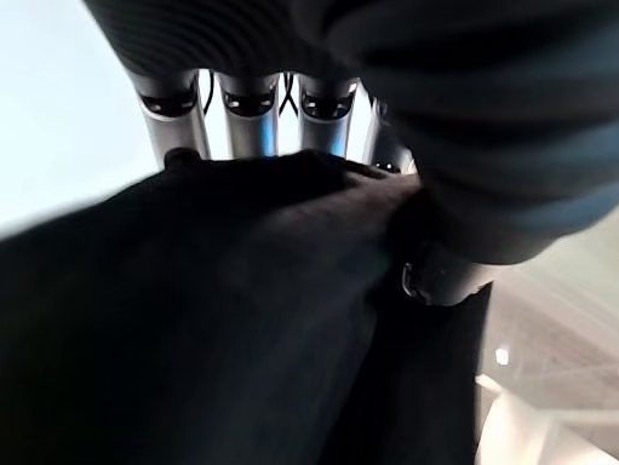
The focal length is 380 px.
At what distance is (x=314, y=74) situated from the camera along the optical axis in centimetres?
9.0

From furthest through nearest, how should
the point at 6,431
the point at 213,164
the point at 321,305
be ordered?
the point at 213,164
the point at 321,305
the point at 6,431

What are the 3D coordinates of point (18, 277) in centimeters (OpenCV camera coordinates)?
(-5.8, 0.9, 7.6)

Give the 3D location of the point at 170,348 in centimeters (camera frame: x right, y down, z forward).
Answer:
(-2.6, 2.2, 6.9)

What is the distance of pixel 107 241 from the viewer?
84mm

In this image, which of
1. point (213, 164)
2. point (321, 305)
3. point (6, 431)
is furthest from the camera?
point (213, 164)

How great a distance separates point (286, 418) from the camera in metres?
0.070

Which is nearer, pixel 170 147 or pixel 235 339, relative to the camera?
pixel 235 339

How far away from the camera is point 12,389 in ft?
0.201

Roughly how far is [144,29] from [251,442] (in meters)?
0.081

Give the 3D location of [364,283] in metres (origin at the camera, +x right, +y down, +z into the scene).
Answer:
(0.013, 0.012, 0.090)

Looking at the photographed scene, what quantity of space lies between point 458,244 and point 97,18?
8.8 centimetres

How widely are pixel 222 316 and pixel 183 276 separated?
0.012m

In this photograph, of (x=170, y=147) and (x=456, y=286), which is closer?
(x=456, y=286)

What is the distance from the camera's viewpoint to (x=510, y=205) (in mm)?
70

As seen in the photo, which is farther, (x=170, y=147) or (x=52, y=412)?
(x=170, y=147)

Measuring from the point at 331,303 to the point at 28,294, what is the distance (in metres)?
0.060

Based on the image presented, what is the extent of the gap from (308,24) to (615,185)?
60 millimetres

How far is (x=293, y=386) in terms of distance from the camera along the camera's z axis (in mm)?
73

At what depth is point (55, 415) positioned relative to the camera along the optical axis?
0.060 m

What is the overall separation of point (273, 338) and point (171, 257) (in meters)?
0.028

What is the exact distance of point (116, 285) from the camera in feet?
0.252

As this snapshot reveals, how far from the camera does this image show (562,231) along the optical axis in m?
0.074
